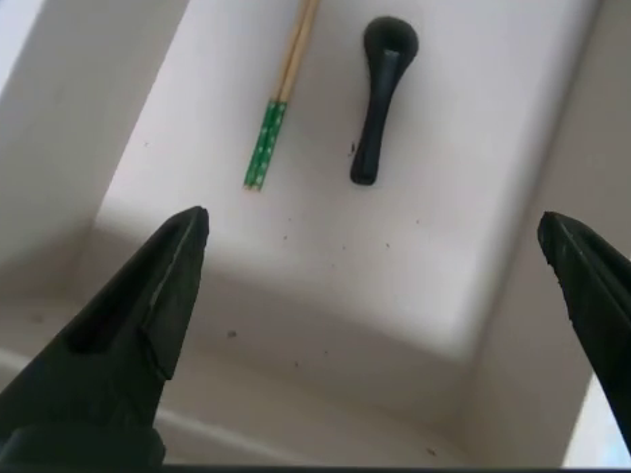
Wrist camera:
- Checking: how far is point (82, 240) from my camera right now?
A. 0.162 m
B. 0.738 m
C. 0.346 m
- C
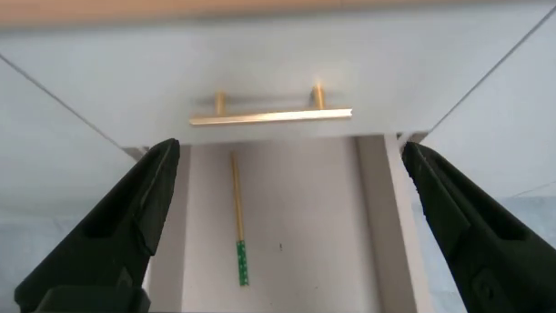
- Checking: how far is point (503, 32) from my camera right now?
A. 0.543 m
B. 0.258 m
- B
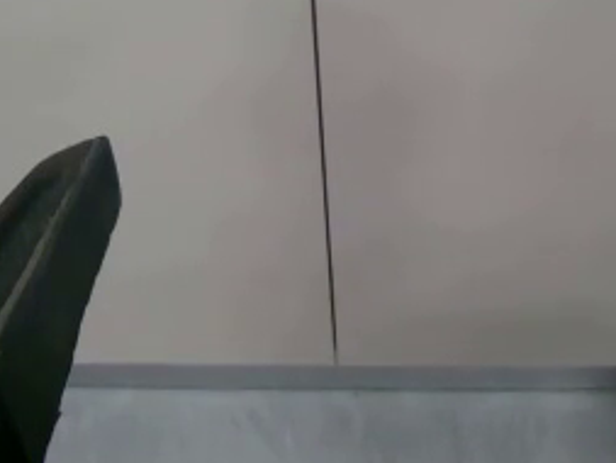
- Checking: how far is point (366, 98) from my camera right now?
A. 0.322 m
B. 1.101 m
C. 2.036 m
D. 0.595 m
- D
